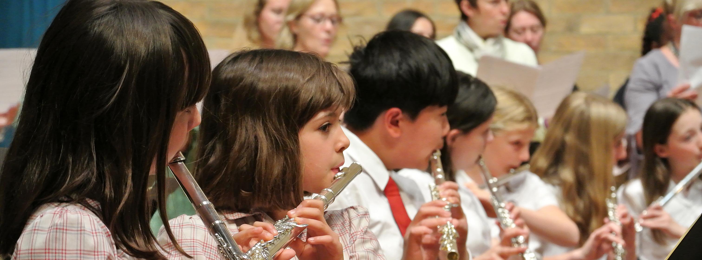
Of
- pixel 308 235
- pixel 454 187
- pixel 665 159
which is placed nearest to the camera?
pixel 308 235

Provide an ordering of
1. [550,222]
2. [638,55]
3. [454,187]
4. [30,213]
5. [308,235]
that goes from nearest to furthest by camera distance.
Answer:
[30,213] < [308,235] < [454,187] < [550,222] < [638,55]

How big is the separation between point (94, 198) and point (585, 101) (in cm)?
348

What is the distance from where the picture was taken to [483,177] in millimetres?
4449

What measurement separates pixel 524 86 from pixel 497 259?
5.10 ft

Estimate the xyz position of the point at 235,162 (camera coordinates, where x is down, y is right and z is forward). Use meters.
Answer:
(0.05, -0.19, 2.29)

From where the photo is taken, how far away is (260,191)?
2297 millimetres

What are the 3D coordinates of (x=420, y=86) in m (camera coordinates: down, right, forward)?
(-0.10, 0.16, 3.28)

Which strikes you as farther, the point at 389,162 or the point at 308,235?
the point at 389,162

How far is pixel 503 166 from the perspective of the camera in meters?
4.44

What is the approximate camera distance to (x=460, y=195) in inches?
152

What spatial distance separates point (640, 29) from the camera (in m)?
8.04

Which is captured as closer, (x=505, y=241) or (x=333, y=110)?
(x=333, y=110)

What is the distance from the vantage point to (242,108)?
2340 mm

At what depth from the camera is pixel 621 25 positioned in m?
8.03

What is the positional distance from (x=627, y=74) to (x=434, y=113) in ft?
16.7

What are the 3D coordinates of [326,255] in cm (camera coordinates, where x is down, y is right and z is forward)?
(19, -4, 221)

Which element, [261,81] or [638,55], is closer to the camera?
[261,81]

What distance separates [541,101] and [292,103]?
296cm

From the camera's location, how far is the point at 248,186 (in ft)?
7.57

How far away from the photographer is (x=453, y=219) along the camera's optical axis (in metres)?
3.10

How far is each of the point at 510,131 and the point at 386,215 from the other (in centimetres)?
131

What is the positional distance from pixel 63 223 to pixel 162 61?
0.25 meters
